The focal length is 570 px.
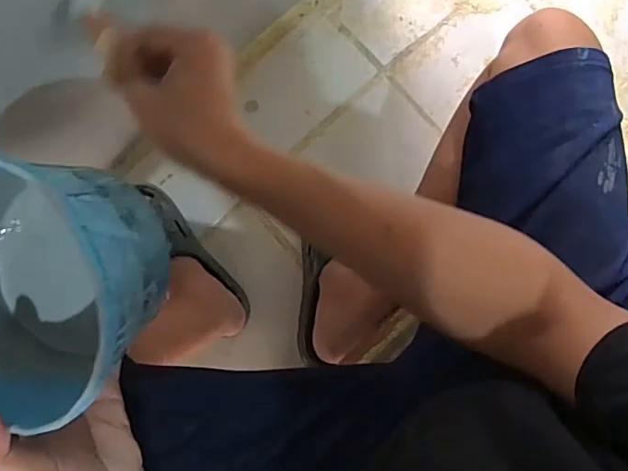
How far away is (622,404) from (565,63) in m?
0.34

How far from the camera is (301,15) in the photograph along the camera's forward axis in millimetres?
888

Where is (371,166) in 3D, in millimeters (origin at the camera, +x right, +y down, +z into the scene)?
(91, -107, 887)

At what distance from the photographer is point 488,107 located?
1.748 feet

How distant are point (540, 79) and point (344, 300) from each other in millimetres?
370

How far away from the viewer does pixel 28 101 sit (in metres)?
0.48

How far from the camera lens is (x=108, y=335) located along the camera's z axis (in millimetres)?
252

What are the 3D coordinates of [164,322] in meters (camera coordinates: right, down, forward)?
(-0.183, 0.107, 0.680)

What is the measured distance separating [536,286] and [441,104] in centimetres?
59.7

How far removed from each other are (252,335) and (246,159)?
55.4 cm

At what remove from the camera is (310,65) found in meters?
0.89

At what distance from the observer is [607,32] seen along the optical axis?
3.024 ft

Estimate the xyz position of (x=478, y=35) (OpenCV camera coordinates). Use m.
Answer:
(0.283, -0.339, 0.901)

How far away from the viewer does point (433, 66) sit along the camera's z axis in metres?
0.90

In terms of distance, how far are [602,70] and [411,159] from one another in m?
0.41

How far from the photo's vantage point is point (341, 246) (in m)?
0.39

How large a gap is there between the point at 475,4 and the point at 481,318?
2.331ft

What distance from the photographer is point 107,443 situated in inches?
13.19
